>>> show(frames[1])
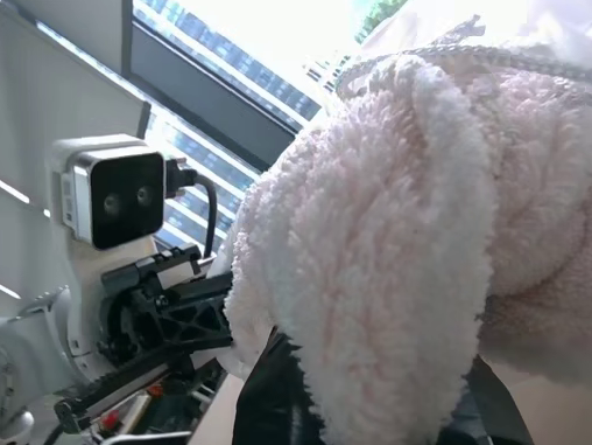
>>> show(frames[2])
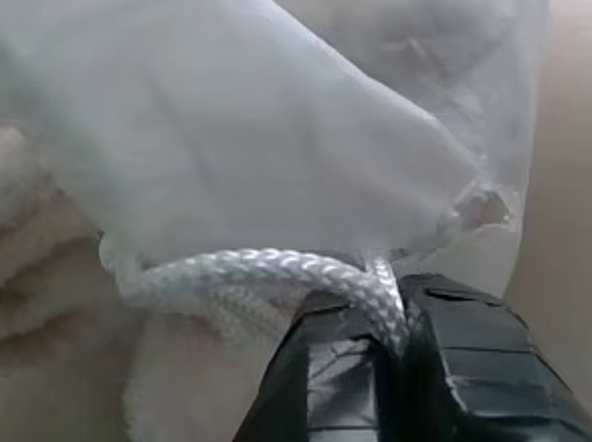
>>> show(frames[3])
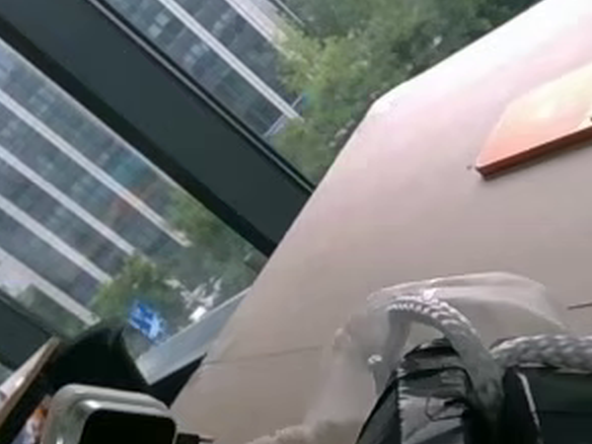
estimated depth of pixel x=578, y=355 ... 79 millimeters
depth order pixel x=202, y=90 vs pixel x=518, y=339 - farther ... pixel x=202, y=90
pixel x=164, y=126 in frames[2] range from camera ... 92 millimeters
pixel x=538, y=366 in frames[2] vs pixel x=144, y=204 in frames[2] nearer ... pixel x=538, y=366 in frames[2]
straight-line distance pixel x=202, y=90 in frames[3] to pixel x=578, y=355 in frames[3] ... 1127 millimeters
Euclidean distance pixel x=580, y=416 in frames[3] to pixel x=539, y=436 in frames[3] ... 5 millimeters
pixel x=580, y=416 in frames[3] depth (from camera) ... 68 millimeters
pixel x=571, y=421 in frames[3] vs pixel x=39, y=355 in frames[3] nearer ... pixel x=571, y=421 in frames[3]
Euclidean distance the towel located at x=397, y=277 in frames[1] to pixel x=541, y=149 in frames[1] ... 32 millimeters
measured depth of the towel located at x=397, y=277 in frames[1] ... 58 millimeters
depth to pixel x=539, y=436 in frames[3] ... 66 millimeters
